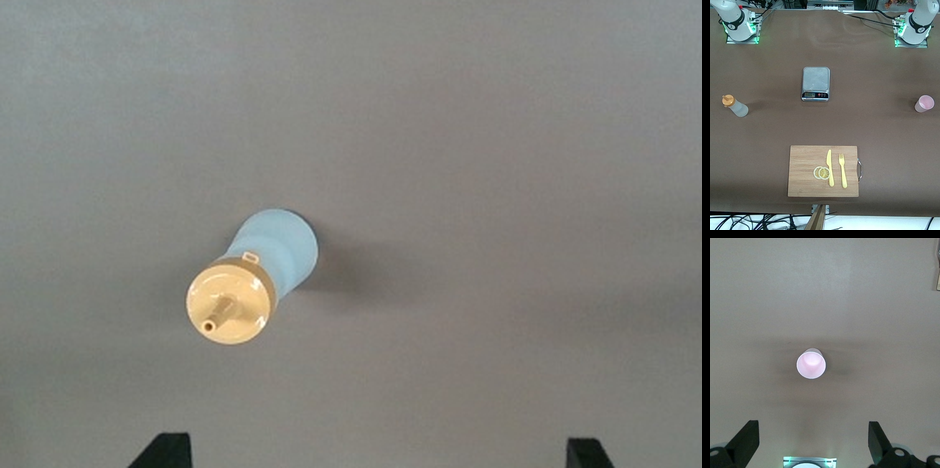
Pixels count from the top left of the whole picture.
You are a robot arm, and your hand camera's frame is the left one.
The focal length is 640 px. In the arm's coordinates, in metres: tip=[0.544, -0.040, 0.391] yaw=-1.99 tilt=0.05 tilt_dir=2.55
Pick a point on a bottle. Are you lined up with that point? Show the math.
Bottle: at (256, 278)
Spot straight below the gripper: (412, 212)
Error right in the picture: about -0.095 m
Error up in the picture: about -0.017 m
Picture right, in the arm's axes = (cos(yaw), sin(yaw)) = (cos(-1.99), sin(-1.99)) = (-0.407, -0.913)
Picture up, in the arm's axes = (-sin(yaw), cos(yaw)) = (0.913, -0.407)
Move = error right * picture right + error up * picture up = -0.095 * (-0.407, -0.913) + (-0.017) * (0.913, -0.407) = (0.023, 0.094) m
Target = tip + move = (0.544, -0.040) + (0.023, 0.094) = (0.567, 0.054) m
Distance to move = sqrt(0.023^2 + 0.094^2) = 0.097 m
Lined up (within 0.02 m)? 0.097 >= 0.02, so no
